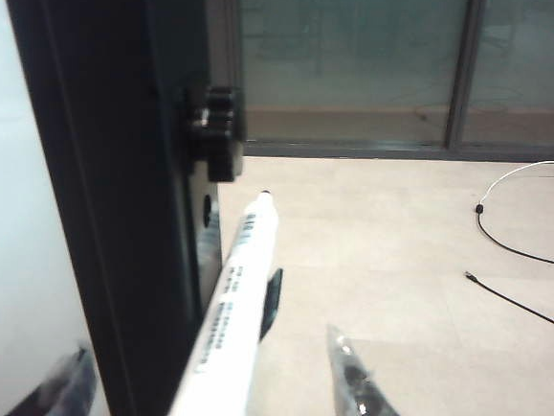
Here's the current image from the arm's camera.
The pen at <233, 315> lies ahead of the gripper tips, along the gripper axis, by 1.3 cm.
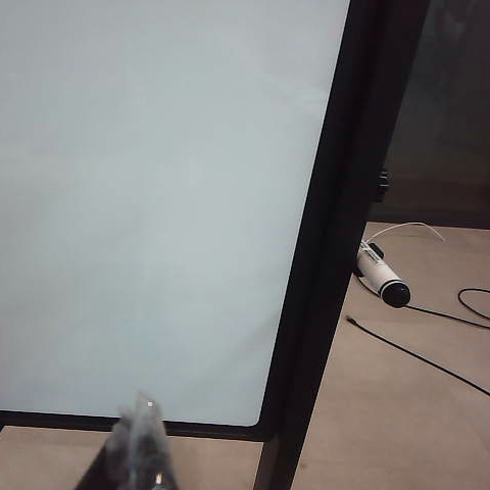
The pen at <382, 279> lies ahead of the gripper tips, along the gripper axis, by 16.1 cm.
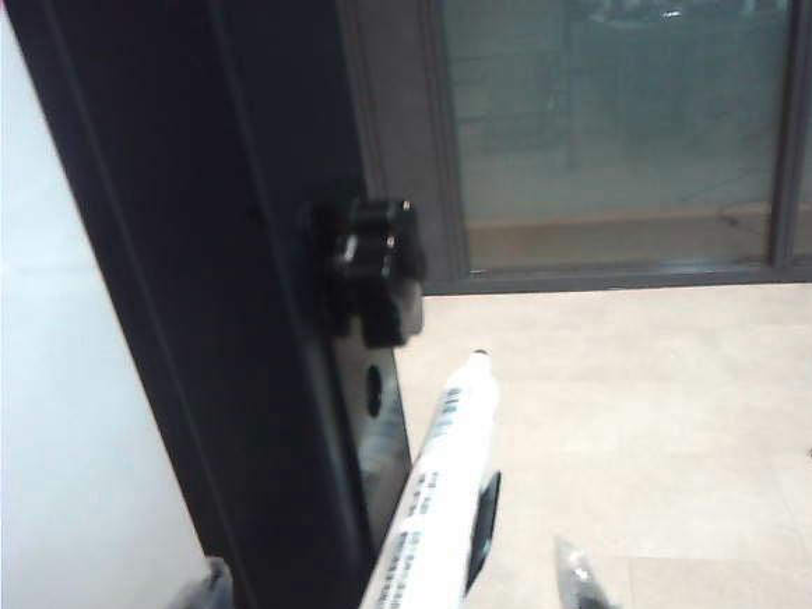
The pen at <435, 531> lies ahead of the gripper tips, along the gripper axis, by 1.1 cm.
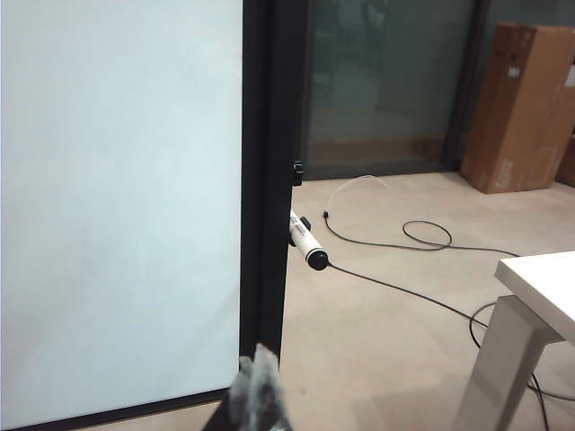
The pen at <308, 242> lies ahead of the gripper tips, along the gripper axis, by 18.0 cm.
